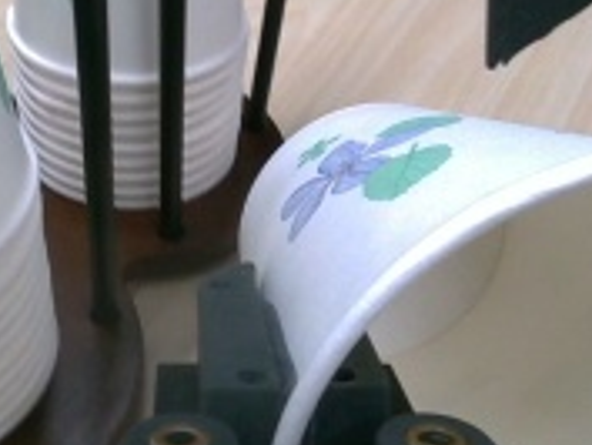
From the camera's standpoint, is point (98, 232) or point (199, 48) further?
point (199, 48)

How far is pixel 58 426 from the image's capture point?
164mm

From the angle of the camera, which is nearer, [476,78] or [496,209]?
[496,209]

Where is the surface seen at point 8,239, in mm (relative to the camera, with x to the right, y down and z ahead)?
(-55, 3, 132)

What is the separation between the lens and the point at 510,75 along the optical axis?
342 millimetres

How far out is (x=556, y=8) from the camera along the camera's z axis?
0.150 metres

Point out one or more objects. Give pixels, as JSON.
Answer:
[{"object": "cup", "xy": [553, 312]}]

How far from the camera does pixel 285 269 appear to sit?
0.318 feet

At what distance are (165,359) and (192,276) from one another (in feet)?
0.107

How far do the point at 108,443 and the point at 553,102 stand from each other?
247mm

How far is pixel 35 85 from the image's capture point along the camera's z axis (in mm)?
202

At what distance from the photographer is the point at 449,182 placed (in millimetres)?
80

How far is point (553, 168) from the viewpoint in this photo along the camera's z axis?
73 millimetres

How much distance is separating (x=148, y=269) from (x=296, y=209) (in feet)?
0.388

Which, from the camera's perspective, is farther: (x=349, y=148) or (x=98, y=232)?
(x=98, y=232)

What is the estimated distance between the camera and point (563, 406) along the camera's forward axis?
0.141 metres

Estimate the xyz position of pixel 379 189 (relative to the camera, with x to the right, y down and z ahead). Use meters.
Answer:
(0.010, -0.004, 0.090)

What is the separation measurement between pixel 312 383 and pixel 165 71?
0.126 metres
